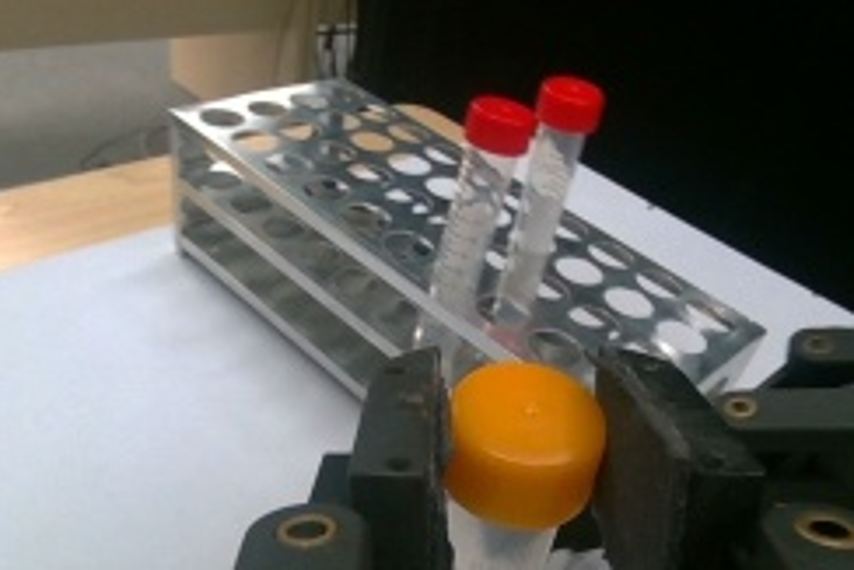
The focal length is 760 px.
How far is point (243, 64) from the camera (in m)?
1.860
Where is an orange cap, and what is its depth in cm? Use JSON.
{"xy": [526, 410], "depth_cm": 9.6}
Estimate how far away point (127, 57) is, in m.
2.224
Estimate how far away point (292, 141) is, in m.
0.324
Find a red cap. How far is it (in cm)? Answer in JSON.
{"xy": [572, 99], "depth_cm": 24.8}
